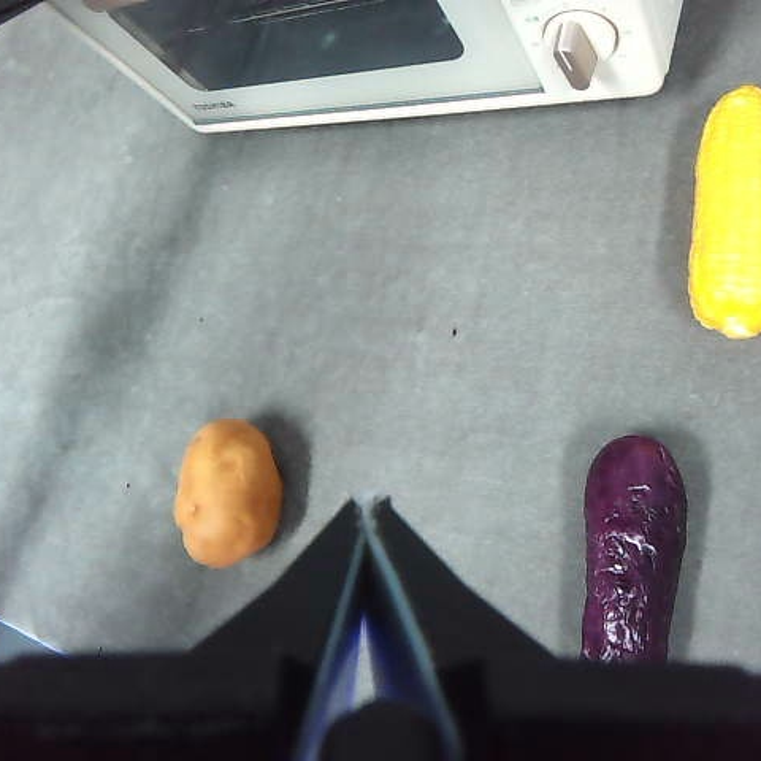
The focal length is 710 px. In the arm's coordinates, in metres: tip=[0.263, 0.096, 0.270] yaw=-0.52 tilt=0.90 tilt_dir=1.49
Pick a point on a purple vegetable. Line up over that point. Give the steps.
Purple vegetable: pixel (636, 506)
Where the gripper would land: (607, 623)
Error right in the image ≈ 0.020 m
Error up in the image ≈ 0.048 m
Image right, in the arm's axes = (cos(yaw), sin(yaw)) = (cos(-0.52), sin(-0.52)) = (0.868, -0.497)
Image up, in the arm's axes = (-sin(yaw), cos(yaw)) = (0.497, 0.868)
Move = error right * image right + error up * image up = 0.020 * (0.868, -0.497) + 0.048 * (0.497, 0.868) = (0.041, 0.032) m
Goal = tip + move = (0.263, 0.096) + (0.041, 0.032) = (0.304, 0.128) m
Distance to move = sqrt(0.041^2 + 0.032^2) = 0.052 m
Lined up before moving (within 0.02 m)? 0.052 >= 0.02, so no
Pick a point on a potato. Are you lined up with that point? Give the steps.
Potato: pixel (227, 506)
Where the gripper would land: (607, 623)
Error right in the image ≈ -0.207 m
Error up in the image ≈ 0.072 m
Image right, in the arm's axes = (cos(yaw), sin(yaw)) = (cos(-0.52), sin(-0.52)) = (0.868, -0.497)
Image up, in the arm's axes = (-sin(yaw), cos(yaw)) = (0.497, 0.868)
Move = error right * image right + error up * image up = -0.207 * (0.868, -0.497) + 0.072 * (0.497, 0.868) = (-0.144, 0.165) m
Goal = tip + move = (0.263, 0.096) + (-0.144, 0.165) = (0.119, 0.261) m
Distance to move = sqrt((-0.144)^2 + 0.165^2) = 0.219 m
Lined up (within 0.02 m)? 0.219 >= 0.02, so no
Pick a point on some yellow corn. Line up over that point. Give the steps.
Yellow corn: pixel (742, 268)
Where the gripper would land: (607, 623)
Error right in the image ≈ 0.081 m
Error up in the image ≈ 0.150 m
Image right, in the arm's axes = (cos(yaw), sin(yaw)) = (cos(-0.52), sin(-0.52)) = (0.868, -0.497)
Image up, in the arm's axes = (-sin(yaw), cos(yaw)) = (0.497, 0.868)
Move = error right * image right + error up * image up = 0.081 * (0.868, -0.497) + 0.150 * (0.497, 0.868) = (0.145, 0.090) m
Goal = tip + move = (0.263, 0.096) + (0.145, 0.090) = (0.408, 0.186) m
Distance to move = sqrt(0.145^2 + 0.090^2) = 0.171 m
Lined up before moving (within 0.02 m)? 0.171 >= 0.02, so no
